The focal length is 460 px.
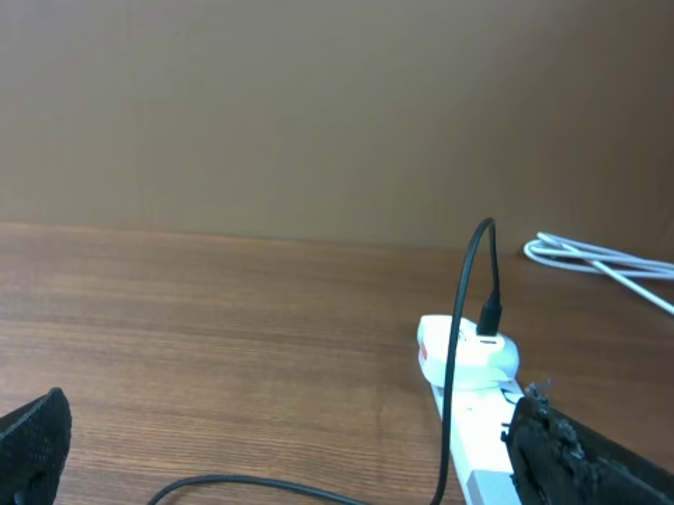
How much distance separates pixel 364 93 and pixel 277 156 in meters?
0.13

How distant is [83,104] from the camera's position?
1.782ft

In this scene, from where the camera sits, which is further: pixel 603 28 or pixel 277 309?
pixel 603 28

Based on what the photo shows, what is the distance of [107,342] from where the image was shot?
393 millimetres

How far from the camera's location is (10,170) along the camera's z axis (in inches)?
22.53

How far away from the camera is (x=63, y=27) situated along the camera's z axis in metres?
0.50

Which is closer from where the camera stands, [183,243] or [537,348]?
[537,348]

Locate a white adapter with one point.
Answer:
(462, 349)

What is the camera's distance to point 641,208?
0.65 m

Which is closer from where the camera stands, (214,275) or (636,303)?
(214,275)

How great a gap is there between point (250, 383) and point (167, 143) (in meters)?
0.35

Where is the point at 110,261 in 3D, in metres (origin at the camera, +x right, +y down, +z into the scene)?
(-0.276, 0.011, 0.528)

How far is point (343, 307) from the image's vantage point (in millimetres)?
492

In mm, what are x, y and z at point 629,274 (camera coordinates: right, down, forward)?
(377, 28, 628)

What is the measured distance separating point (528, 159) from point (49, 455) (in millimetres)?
630

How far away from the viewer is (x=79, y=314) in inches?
16.72

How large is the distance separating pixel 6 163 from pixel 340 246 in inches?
18.42

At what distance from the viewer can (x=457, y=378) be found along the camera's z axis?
1.136 ft
